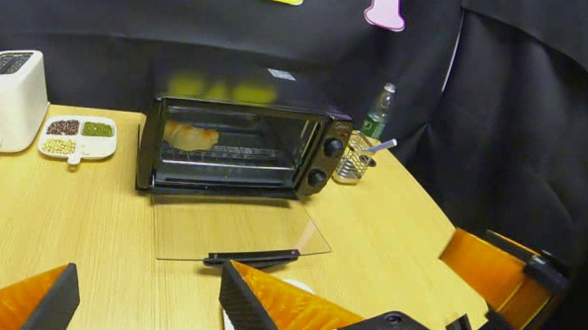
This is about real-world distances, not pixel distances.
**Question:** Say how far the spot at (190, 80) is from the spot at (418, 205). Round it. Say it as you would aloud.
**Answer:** sixty centimetres

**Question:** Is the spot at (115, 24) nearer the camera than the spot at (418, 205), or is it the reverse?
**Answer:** the spot at (115, 24)

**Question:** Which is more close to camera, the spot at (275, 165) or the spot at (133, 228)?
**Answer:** the spot at (133, 228)

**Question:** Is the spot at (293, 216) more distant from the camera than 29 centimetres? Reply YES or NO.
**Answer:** YES

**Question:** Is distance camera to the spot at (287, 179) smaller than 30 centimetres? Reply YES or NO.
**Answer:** NO

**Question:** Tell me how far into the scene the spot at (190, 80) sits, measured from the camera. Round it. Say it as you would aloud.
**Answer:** forty-four centimetres

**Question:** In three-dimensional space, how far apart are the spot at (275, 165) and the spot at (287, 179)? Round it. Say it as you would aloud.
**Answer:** four centimetres

